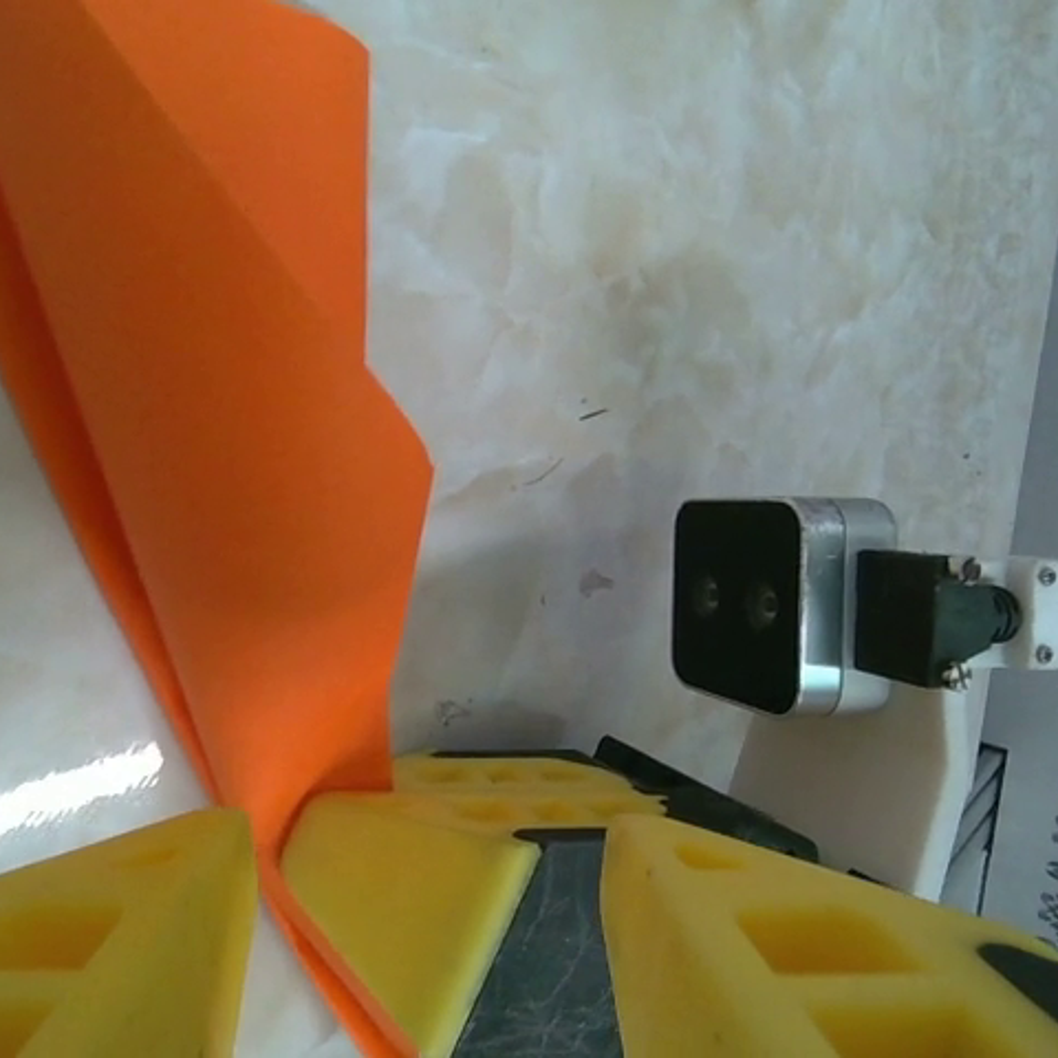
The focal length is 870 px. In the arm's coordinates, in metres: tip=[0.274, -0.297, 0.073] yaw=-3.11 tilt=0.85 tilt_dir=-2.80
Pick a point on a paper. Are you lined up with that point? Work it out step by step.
Paper: at (197, 375)
Spot straight below the gripper: (157, 703)
Error right in the picture ≈ 0.006 m
Error up in the picture ≈ 0.049 m
Picture right, in the arm's axes = (cos(yaw), sin(yaw)) = (cos(-3.11), sin(-3.11)) = (-1.000, -0.032)
Picture up, in the arm's axes = (-sin(yaw), cos(yaw)) = (0.032, -1.000)
Move = error right * picture right + error up * picture up = 0.006 * (-1.000, -0.032) + 0.049 * (0.032, -1.000) = (-0.004, -0.049) m
New position = tip + move = (0.274, -0.297) + (-0.004, -0.049) = (0.270, -0.346) m
Length of the move = sqrt((-0.004)^2 + (-0.049)^2) = 0.049 m
Lined up (within 0.02 m)? 0.049 >= 0.02, so no
